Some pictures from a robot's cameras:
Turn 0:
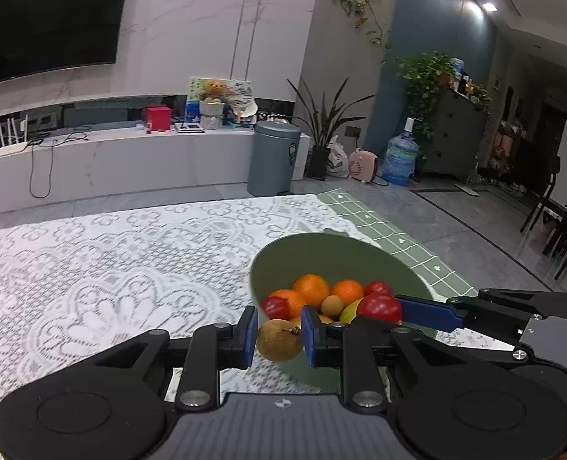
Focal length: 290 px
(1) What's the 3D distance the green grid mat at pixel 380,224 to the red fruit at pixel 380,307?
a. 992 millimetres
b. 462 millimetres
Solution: b. 462 millimetres
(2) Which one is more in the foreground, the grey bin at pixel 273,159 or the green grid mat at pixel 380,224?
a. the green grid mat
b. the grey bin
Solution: a. the green grid mat
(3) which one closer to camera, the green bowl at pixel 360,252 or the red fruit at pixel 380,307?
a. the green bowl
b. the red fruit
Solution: b. the red fruit
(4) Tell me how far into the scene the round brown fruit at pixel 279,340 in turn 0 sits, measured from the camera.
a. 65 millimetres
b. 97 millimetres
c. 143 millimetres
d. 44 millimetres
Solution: c. 143 millimetres
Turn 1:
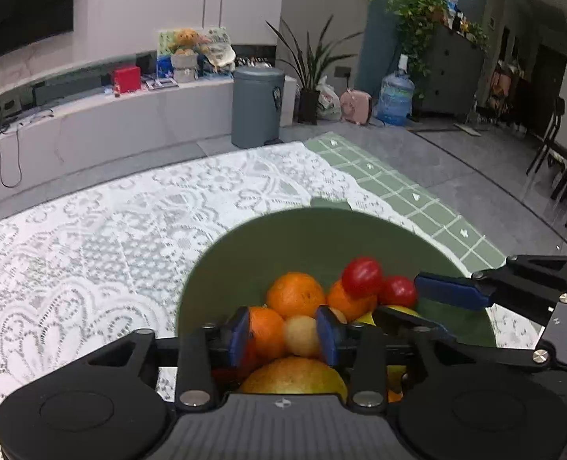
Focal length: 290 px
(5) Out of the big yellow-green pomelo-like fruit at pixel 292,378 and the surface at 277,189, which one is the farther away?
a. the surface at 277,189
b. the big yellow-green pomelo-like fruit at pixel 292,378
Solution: a. the surface at 277,189
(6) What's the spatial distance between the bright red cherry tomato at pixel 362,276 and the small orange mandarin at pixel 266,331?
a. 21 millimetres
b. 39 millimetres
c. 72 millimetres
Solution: c. 72 millimetres
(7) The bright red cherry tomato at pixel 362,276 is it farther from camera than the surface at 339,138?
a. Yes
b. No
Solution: b. No
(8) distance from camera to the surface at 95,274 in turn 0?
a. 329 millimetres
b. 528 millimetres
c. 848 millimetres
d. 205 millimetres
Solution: a. 329 millimetres
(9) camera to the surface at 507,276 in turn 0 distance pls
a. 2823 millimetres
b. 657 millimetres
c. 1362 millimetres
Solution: c. 1362 millimetres
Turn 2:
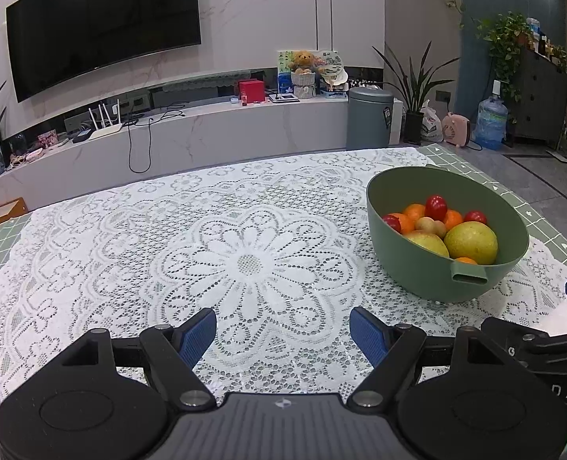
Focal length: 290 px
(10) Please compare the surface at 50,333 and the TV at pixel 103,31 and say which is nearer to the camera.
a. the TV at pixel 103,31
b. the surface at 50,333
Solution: b. the surface at 50,333
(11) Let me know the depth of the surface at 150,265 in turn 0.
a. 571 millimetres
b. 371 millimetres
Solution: b. 371 millimetres
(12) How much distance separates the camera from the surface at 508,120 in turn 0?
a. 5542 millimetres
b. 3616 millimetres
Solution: b. 3616 millimetres
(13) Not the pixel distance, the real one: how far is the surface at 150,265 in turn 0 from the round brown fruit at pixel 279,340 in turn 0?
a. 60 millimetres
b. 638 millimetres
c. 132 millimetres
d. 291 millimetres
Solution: d. 291 millimetres
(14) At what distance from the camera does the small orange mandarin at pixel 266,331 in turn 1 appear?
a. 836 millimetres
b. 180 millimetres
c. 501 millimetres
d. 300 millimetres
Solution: b. 180 millimetres
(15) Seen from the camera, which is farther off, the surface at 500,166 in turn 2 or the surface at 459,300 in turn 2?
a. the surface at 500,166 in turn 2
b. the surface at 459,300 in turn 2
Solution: a. the surface at 500,166 in turn 2
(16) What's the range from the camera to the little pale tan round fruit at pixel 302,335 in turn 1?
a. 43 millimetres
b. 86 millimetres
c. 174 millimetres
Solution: c. 174 millimetres
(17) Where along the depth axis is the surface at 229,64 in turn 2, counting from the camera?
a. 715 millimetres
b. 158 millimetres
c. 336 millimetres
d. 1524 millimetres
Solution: d. 1524 millimetres
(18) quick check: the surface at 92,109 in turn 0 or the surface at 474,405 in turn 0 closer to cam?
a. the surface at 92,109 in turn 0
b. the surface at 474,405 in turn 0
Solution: b. the surface at 474,405 in turn 0
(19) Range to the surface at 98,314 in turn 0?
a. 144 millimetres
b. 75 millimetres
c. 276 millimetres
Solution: c. 276 millimetres
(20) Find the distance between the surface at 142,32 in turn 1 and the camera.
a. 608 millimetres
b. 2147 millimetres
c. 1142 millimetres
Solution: c. 1142 millimetres
